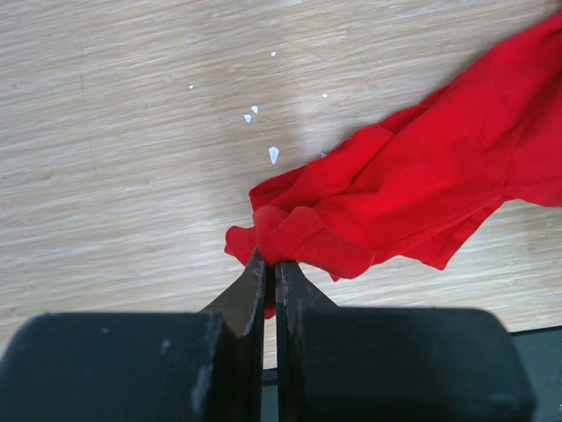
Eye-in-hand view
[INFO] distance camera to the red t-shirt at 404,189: 303 millimetres
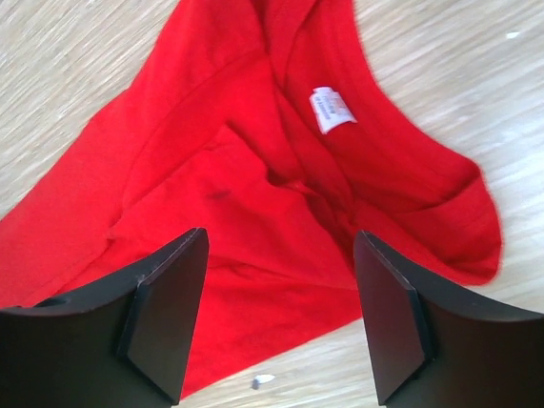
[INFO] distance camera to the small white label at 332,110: 230 millimetres
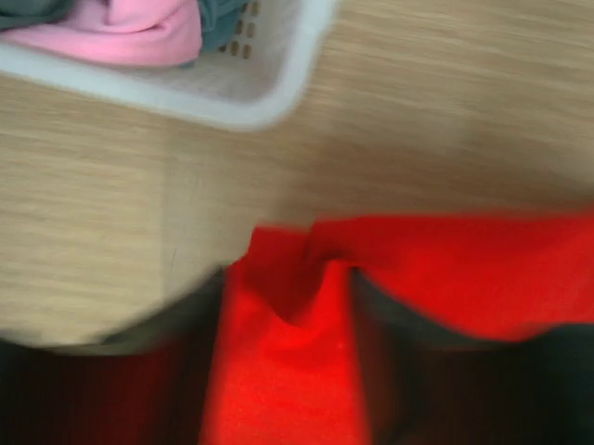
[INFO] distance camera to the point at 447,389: 60 millimetres
